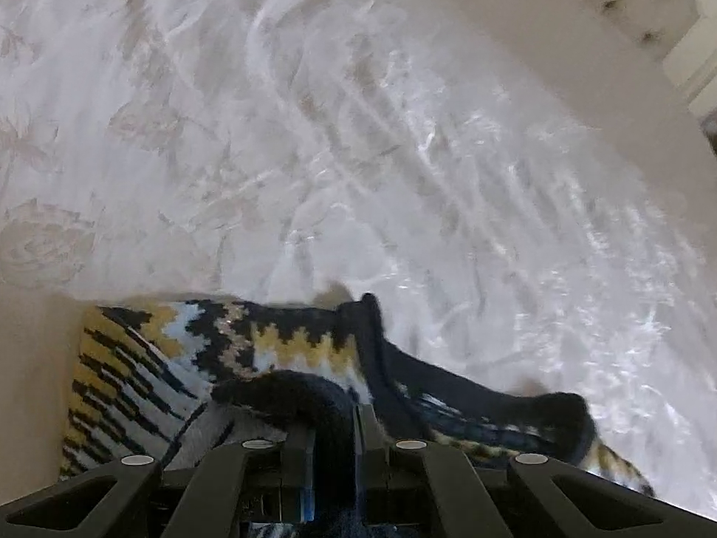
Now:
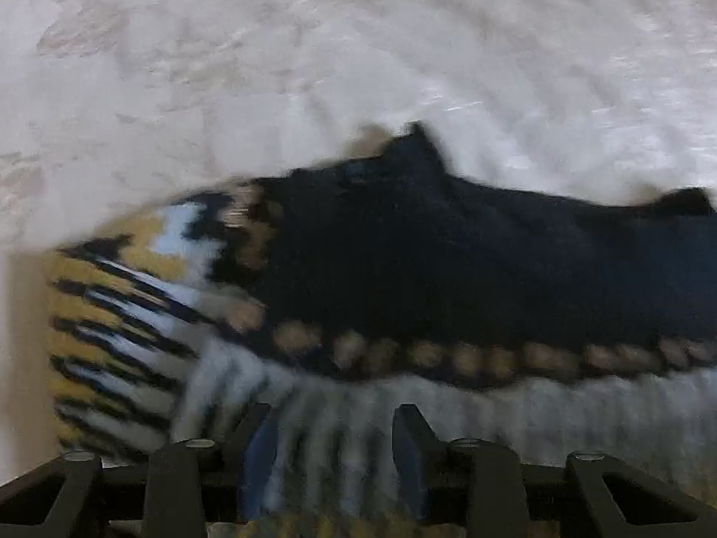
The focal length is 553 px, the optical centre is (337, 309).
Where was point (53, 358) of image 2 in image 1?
[76, 383]
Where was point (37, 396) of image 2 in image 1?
[58, 408]
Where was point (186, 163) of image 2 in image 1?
[200, 273]
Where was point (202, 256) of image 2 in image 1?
[195, 346]
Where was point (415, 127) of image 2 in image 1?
[367, 296]
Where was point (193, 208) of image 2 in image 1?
[197, 309]
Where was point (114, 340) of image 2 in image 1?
[124, 385]
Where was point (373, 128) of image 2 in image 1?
[338, 287]
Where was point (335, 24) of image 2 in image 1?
[338, 188]
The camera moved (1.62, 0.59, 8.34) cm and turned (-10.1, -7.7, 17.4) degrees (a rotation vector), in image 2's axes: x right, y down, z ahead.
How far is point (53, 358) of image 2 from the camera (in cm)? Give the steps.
Match in image 1: (76, 383)
Lens distortion: too large to triangulate
Depth by eye ≈ 16.6 cm
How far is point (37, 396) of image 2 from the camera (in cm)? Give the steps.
Match in image 1: (58, 408)
Lens distortion: too large to triangulate
Depth by eye ≈ 16.1 cm
